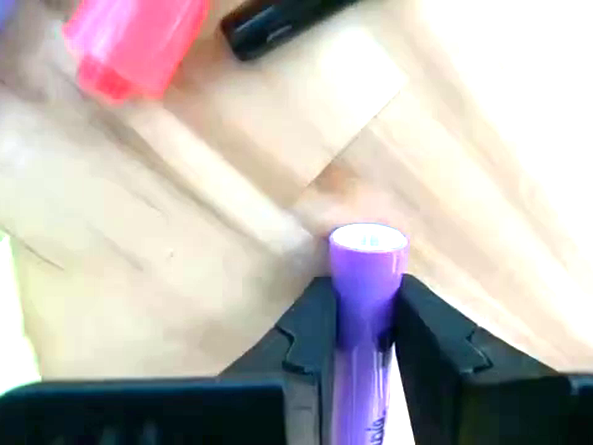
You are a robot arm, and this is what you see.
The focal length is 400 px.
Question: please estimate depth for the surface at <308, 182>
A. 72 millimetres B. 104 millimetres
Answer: B

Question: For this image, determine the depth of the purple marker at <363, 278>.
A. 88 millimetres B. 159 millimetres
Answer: A

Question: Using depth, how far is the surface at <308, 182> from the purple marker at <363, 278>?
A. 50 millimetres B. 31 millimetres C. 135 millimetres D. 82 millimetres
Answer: B

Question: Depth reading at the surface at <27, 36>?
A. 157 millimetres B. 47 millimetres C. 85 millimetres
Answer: C

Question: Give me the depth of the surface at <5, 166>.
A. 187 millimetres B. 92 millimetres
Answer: B

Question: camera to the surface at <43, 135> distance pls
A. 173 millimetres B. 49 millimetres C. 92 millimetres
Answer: C

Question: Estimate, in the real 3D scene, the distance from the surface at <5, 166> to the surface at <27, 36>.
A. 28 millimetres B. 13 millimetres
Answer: A

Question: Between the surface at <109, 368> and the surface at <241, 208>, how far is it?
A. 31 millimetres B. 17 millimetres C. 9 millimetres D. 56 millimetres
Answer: D

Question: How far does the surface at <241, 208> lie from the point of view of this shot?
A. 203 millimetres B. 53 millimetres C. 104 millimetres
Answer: C

